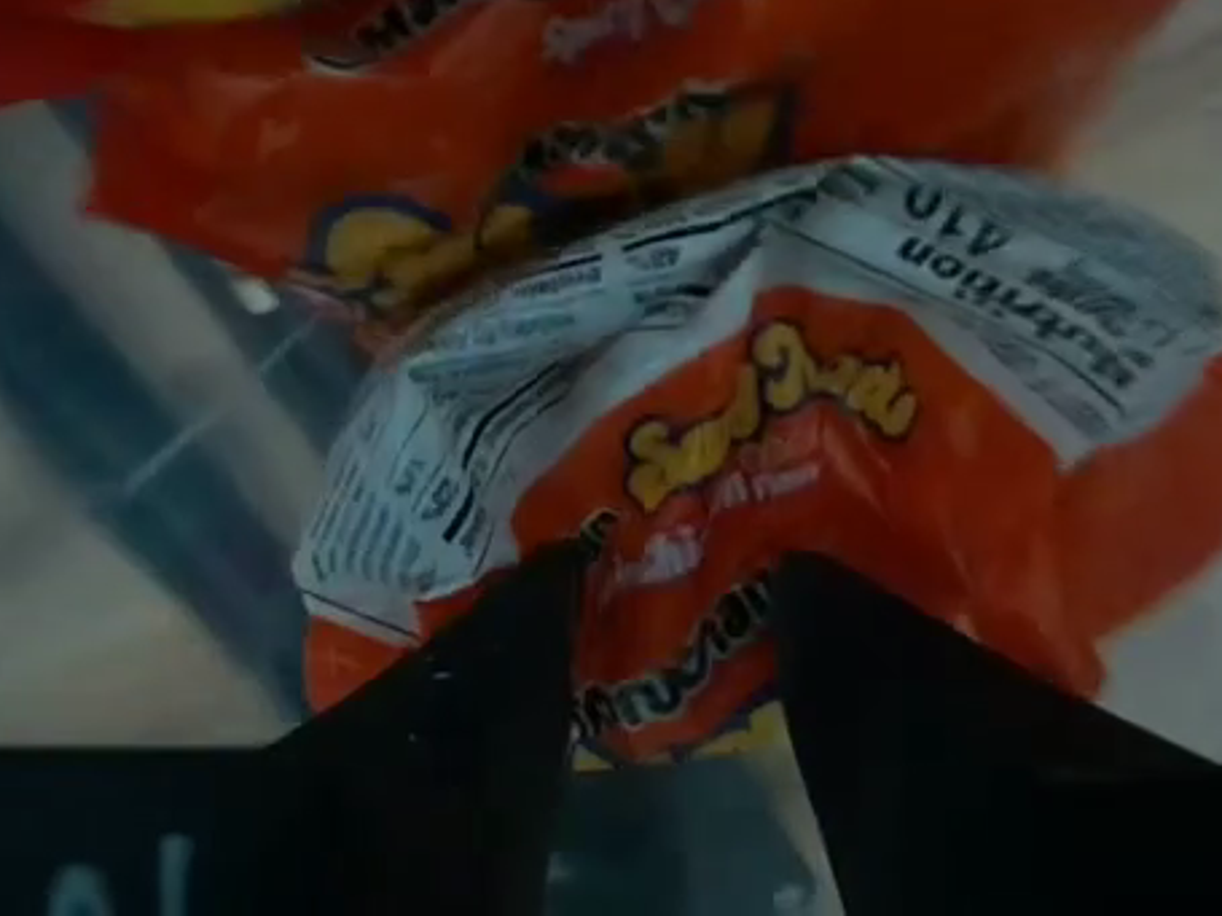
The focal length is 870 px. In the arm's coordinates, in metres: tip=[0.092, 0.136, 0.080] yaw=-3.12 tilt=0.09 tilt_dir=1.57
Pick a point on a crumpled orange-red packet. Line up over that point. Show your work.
Crumpled orange-red packet: at (817, 460)
Going straight down, the gripper lands at: (687, 592)
Error right in the picture ≈ 0.016 m
Error up in the picture ≈ 0.015 m
Picture right, in the arm's axes = (cos(yaw), sin(yaw)) = (cos(-3.12), sin(-3.12)) = (-1.000, -0.022)
Picture up, in the arm's axes = (-sin(yaw), cos(yaw)) = (0.022, -1.000)
Move = error right × picture right + error up × picture up = 0.016 × (-1.000, -0.022) + 0.015 × (0.022, -1.000) = (-0.016, -0.015) m
Goal = tip + move = (0.092, 0.136) + (-0.016, -0.015) = (0.076, 0.121) m
Length of the move = √((-0.016)² + (-0.015)²) = 0.022 m
Lined up already (within 0.02 m)? 0.022 ≥ 0.02, so no
